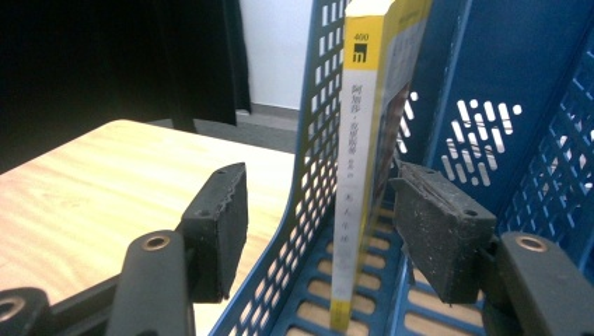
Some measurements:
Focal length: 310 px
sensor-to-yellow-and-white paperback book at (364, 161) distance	5.7 inches.
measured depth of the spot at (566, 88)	8.5 inches.
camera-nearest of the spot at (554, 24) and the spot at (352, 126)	The spot at (352, 126).
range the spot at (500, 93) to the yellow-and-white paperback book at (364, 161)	7.2 inches.
